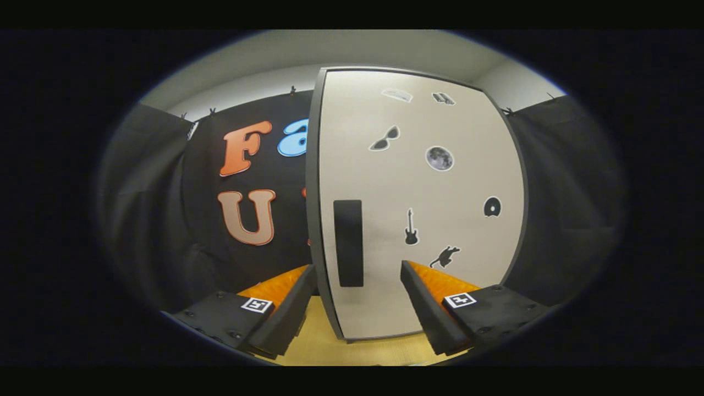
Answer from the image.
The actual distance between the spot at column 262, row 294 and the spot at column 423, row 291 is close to 0.100 m.
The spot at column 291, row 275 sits 0.119 m from the camera.
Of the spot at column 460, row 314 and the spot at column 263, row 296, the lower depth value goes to the spot at column 460, row 314.
